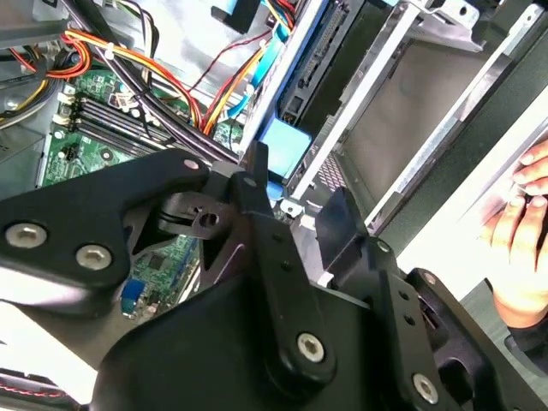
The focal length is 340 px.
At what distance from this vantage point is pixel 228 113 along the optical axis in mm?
255

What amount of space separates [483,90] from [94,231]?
163mm

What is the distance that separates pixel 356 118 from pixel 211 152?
14.8cm

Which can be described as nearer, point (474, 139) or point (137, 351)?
point (137, 351)

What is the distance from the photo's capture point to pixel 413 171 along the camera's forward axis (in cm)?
17.0

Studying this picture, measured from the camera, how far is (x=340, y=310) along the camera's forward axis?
3.42 inches

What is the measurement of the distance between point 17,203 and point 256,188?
6.5 cm

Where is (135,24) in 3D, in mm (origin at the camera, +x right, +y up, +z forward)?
(-115, 149, 279)

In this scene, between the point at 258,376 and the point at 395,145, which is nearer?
the point at 258,376

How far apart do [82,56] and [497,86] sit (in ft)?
0.87

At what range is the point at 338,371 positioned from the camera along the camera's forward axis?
0.230 feet

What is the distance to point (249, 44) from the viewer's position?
29.1 centimetres

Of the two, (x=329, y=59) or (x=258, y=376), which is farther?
(x=329, y=59)

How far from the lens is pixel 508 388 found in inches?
3.26

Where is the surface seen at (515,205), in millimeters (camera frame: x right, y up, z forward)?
(255, -2, 352)

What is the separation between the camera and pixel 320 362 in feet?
0.20

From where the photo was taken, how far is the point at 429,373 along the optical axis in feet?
0.24
